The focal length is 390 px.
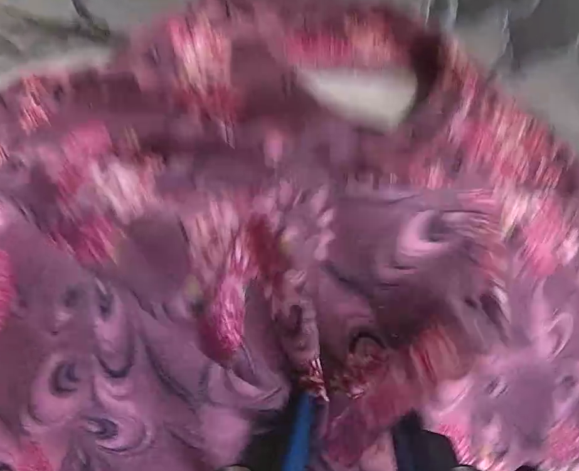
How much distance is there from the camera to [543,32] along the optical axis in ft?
0.597

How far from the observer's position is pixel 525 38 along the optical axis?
188mm

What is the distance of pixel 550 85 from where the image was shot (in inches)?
7.99

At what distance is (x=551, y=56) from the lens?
0.190 metres

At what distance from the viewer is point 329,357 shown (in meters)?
0.144
